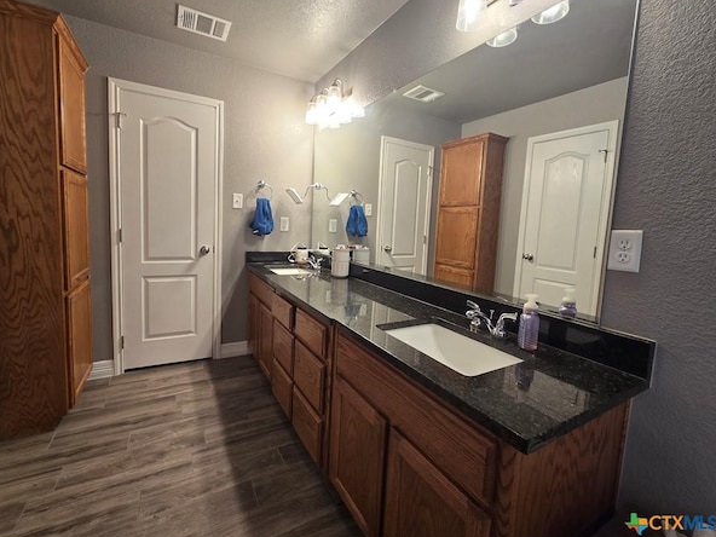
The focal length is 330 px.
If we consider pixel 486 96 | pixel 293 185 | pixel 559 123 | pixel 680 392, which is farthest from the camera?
pixel 293 185

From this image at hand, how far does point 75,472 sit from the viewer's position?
1.52 meters

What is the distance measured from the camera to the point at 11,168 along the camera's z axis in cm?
153

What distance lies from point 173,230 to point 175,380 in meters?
1.12

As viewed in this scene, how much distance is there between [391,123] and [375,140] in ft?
0.66

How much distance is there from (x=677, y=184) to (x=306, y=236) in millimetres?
2568

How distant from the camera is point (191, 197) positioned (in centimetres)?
253

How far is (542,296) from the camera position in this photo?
1.22 metres

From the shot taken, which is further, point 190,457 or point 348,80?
point 348,80

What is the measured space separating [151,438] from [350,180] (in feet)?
6.67

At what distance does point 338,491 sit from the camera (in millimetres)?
1351

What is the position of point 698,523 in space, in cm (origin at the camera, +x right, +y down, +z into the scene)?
(80, 60, 82)

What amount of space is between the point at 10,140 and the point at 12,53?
15.7 inches

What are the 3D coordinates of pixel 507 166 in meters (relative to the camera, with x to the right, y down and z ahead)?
(0.58, -0.40, 1.30)

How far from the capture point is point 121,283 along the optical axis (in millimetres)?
2382

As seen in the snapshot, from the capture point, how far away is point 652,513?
92 cm

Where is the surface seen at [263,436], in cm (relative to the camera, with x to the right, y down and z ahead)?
(-53, 92, 184)

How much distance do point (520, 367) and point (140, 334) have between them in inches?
103

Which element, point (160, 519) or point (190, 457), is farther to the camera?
point (190, 457)

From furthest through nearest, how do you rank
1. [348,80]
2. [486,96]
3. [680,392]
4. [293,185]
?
[293,185]
[348,80]
[486,96]
[680,392]

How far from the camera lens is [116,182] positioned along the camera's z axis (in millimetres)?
2271

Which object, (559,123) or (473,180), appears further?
(473,180)

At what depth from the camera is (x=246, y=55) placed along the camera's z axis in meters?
2.46
